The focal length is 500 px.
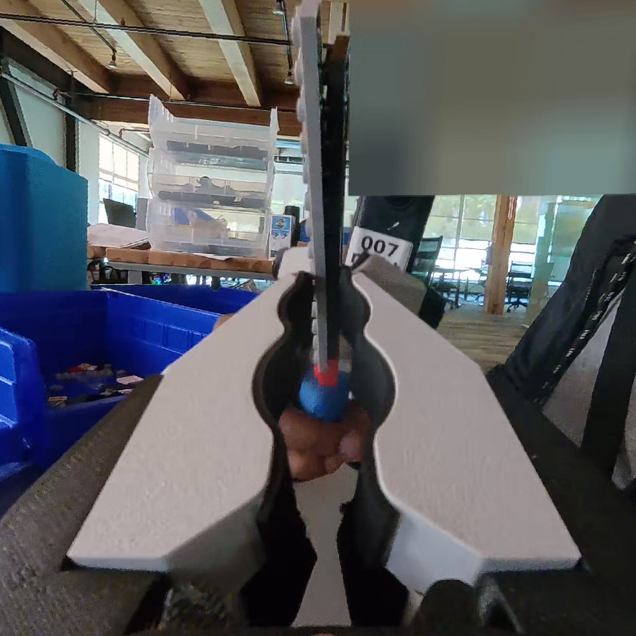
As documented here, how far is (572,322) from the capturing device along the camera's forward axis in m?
0.316

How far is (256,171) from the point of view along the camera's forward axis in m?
1.843

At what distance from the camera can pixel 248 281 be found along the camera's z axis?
277.8 cm

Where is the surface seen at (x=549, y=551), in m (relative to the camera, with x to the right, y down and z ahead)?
(0.030, 0.030, 0.064)

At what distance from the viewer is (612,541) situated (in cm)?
6.5

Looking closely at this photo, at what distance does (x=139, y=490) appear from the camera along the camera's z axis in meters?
0.072

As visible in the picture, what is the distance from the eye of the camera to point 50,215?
674mm

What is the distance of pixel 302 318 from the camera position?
0.128 metres

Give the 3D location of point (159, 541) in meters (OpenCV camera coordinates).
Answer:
(-0.021, 0.030, 0.065)

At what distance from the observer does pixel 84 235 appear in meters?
0.856

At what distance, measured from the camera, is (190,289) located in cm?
85.6

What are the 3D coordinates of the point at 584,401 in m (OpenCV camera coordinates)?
(0.141, 0.045, 0.264)
